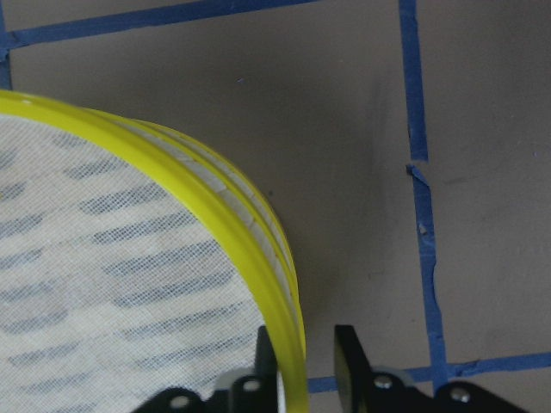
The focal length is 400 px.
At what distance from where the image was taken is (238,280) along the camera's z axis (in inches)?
7.91

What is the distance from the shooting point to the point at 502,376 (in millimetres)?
251

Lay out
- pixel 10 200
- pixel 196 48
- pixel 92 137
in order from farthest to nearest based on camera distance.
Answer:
pixel 196 48 > pixel 10 200 > pixel 92 137

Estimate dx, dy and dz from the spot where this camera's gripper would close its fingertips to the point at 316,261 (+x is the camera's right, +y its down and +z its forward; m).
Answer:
(0.012, -0.024, 0.086)

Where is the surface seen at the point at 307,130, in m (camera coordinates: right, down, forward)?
(0.018, -0.045, 0.237)

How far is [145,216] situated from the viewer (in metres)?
0.214

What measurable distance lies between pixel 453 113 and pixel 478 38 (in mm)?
44

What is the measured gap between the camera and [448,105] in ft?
0.763

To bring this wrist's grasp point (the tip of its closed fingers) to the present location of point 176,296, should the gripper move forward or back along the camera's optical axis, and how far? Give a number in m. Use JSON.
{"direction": "forward", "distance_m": 0.056}

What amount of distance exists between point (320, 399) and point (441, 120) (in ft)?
0.620

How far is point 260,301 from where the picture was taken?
0.145 metres

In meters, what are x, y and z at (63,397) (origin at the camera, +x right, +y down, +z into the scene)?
(-0.119, 0.106, 0.221)

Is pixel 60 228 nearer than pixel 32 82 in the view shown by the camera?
Yes

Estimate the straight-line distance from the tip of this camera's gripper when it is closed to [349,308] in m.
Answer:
0.095

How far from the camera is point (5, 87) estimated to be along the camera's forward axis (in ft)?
0.793

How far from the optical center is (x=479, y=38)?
0.227 meters

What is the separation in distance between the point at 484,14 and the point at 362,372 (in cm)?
21.1

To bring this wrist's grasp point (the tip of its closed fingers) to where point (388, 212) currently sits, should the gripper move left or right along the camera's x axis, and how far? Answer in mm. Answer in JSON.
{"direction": "right", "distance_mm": 55}

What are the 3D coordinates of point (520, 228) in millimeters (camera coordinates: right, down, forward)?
(146, 13, 240)

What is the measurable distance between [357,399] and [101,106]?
8.40 inches

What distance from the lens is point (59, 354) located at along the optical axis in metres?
0.223

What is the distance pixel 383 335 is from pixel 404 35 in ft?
0.592

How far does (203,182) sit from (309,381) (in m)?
0.170

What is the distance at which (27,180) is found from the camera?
20.8 centimetres

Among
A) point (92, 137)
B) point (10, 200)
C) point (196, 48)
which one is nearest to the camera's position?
point (92, 137)

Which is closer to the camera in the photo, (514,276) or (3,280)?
(3,280)
